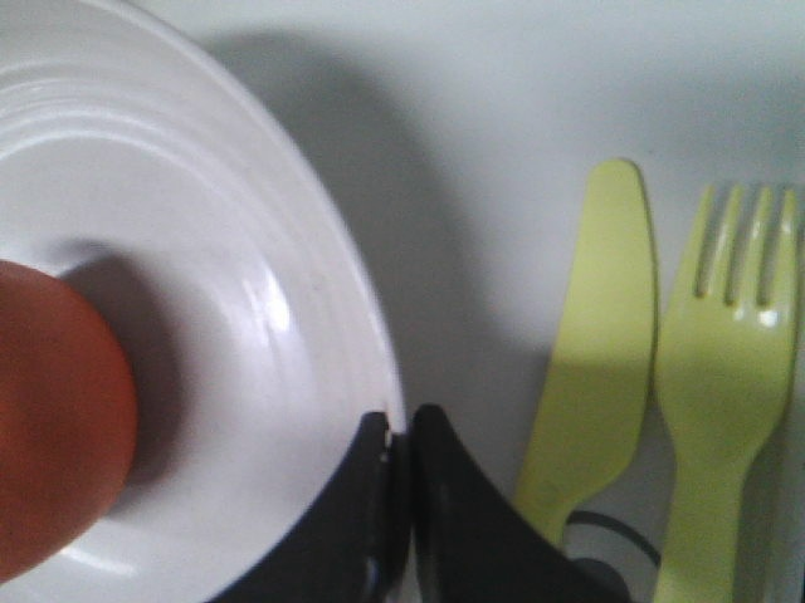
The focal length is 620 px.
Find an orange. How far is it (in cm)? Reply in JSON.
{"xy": [68, 405], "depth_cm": 13.0}
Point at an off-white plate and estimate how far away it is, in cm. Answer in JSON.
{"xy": [155, 189], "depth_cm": 15.1}
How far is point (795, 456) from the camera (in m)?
0.118
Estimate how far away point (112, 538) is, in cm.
16.7
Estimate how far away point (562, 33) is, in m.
0.158
